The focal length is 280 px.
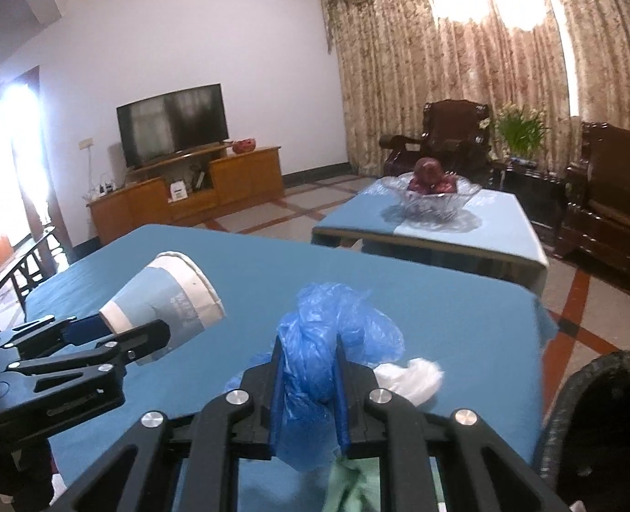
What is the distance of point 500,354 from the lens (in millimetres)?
273

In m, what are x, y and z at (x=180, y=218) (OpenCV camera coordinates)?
(-1.312, -0.380, 2.533)

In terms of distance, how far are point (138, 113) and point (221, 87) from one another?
2.967 ft

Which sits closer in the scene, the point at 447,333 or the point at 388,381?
the point at 388,381

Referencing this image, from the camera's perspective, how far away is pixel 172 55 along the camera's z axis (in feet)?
7.162

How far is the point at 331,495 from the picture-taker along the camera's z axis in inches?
6.09

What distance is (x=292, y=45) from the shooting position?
2940 mm

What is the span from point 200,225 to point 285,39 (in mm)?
2651

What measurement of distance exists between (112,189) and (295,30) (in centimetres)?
300.7

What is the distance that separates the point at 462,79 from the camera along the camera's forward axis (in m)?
2.084

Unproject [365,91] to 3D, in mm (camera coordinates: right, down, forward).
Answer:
(669, -2171, 3222)

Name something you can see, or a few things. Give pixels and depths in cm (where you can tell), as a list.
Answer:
- green glove (344,499): 15.1 cm
- table (467,320): 33.7 cm
- black bin (605,439)

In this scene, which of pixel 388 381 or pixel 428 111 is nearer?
pixel 388 381

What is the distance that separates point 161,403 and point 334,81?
13.802 ft

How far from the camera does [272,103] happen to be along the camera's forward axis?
10.059ft

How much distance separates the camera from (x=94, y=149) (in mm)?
2074

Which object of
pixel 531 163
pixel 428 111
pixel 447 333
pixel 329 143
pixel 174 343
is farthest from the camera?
pixel 329 143

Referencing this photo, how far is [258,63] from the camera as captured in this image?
277.9 cm
